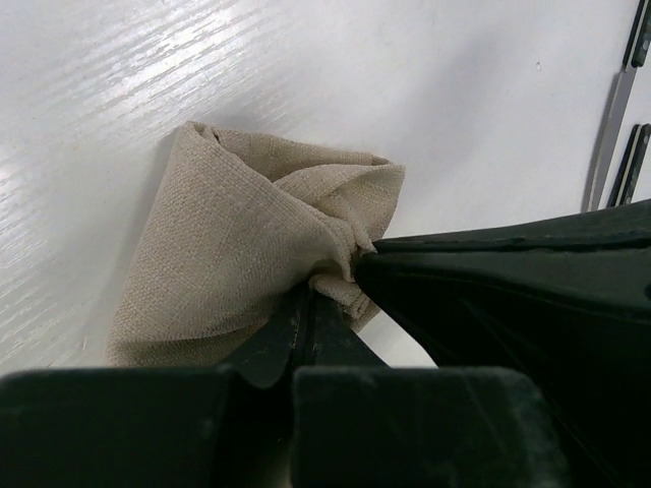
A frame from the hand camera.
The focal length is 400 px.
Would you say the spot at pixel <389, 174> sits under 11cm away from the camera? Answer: nope
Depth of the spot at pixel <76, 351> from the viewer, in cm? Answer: 12.1cm from the camera.
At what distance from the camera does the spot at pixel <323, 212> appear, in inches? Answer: 4.8in.
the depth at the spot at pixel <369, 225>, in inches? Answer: About 5.1in from the camera.
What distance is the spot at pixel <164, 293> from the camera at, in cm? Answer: Close to 10.6cm.
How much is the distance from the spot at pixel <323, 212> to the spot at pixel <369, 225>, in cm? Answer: 1.7cm
